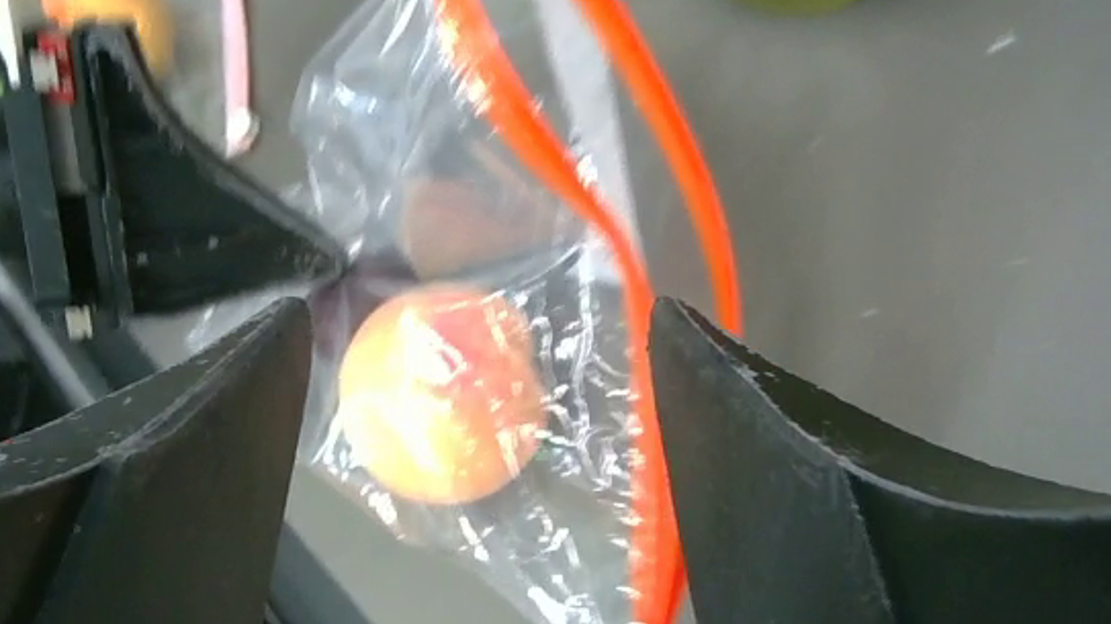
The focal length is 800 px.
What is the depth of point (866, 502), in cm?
6.5
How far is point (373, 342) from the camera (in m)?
0.272
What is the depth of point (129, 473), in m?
0.074
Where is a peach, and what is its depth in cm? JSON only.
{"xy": [438, 393], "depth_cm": 25.9}
